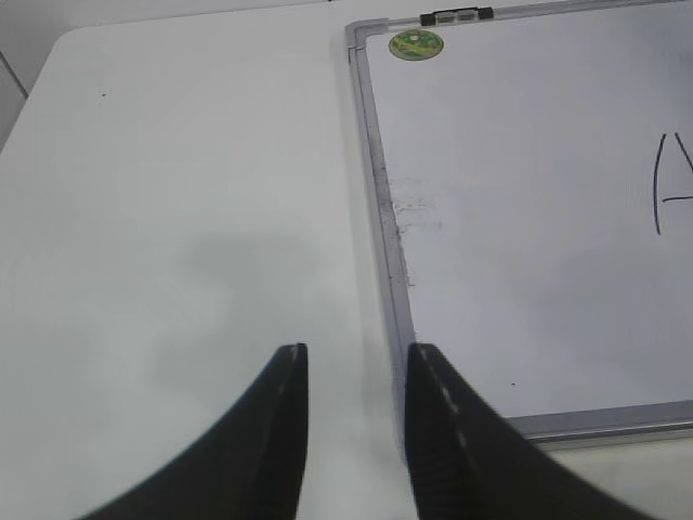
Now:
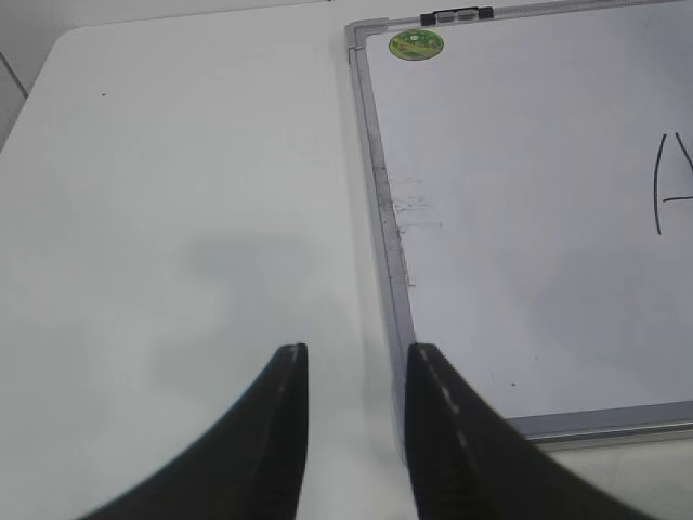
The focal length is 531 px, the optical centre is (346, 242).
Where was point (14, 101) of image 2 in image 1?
[14, 101]
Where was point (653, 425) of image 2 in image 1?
[652, 424]
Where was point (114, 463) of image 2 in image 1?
[114, 462]
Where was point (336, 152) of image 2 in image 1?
[336, 152]
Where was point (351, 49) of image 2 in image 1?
[351, 49]
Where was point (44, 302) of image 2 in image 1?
[45, 302]
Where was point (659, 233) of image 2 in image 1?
[659, 233]
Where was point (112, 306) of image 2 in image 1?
[112, 306]
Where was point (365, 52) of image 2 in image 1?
[365, 52]
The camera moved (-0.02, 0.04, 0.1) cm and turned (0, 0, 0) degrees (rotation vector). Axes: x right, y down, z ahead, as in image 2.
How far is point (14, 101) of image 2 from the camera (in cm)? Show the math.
Match in image 1: (14, 101)
Lens distortion: small
Corrected for the turn = (14, 101) rotated by (0, 0, 0) degrees = (14, 101)
Parallax in x = 14 − 14 = 0 px, too small to triangulate
Estimated depth ≈ 58.7 cm
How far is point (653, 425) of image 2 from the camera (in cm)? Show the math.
Match in image 1: (652, 424)
Lens distortion: small
Corrected for the turn = (652, 424) rotated by (0, 0, 0) degrees = (652, 424)
Parallax in x = 652 − 653 = -1 px, too small to triangulate
Estimated depth ≈ 29.8 cm
